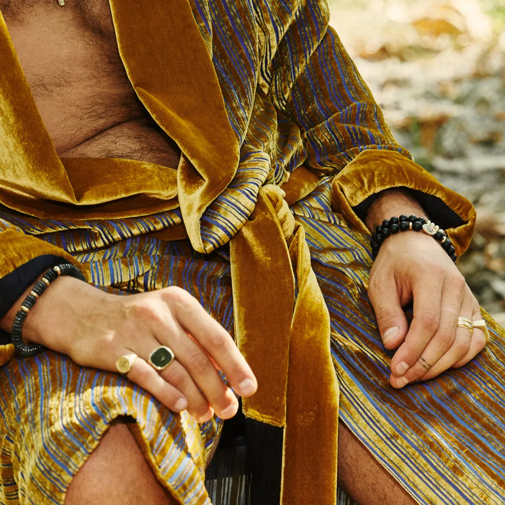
Prompt: The velvet sleeve cuff located at (408, 179) is how far from the black beaded bracelet located at (32, 301)? Answer in mm.
Response: 474 mm

Prompt: Can you tell how far the black beaded bracelet located at (32, 301) is from the camera? Answer in mm.
Response: 752 mm

Prompt: Depth estimate for the spot at pixel (434, 419), please. Answer in mm.
Response: 831 mm

Prompt: Looking at this photo, what's the depth of the spot at pixel (109, 139)? Answer in mm.
Response: 960 mm

Prompt: farther from camera: the spot at pixel (176, 16) or the spot at pixel (288, 52)?
Response: The spot at pixel (288, 52)

